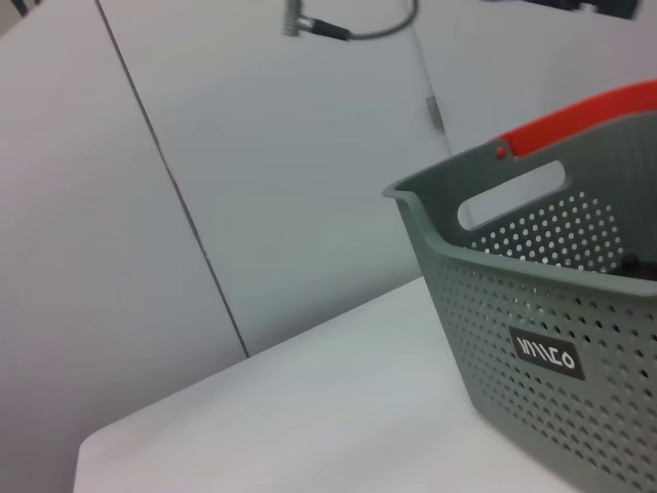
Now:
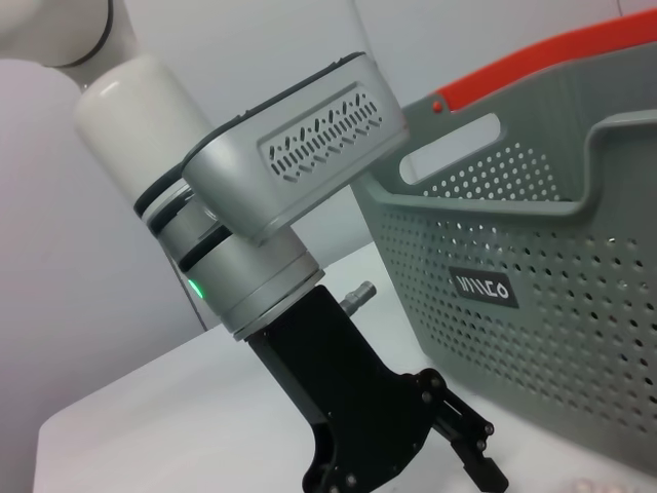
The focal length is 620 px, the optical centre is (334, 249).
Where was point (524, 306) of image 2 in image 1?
[590, 379]
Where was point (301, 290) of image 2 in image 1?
moved
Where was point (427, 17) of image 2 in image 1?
[490, 54]
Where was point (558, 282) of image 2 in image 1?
[631, 361]
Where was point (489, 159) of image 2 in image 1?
[551, 208]
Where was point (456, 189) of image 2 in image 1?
[515, 237]
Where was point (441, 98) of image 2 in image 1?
[505, 143]
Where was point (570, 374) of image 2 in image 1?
[636, 455]
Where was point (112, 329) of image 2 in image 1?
[157, 348]
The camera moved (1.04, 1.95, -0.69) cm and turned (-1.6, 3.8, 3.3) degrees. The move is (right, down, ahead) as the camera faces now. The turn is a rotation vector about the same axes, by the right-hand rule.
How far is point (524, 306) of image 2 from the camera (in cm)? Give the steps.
Same point in image 1: (590, 379)
Lens distortion: small
Corrected for the turn = (590, 379) rotated by (1.6, -3.8, -3.3) degrees = (548, 345)
Disparity in y = 345 − 306 = 39 px
Pixels from centre = 345 − 249 = 96 px
Depth = (focal length × move down − pixels from centre × move ahead) ÷ disparity = (620 × 1.95 − 96 × (-0.69)) ÷ 39 = (1209 − (-66.24)) ÷ 39 = 1275.24 ÷ 39 = 32.7 cm
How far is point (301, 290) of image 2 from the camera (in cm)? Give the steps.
Same point in image 1: it moved, so can't triangulate
Depth by eye ≈ 30.4 cm
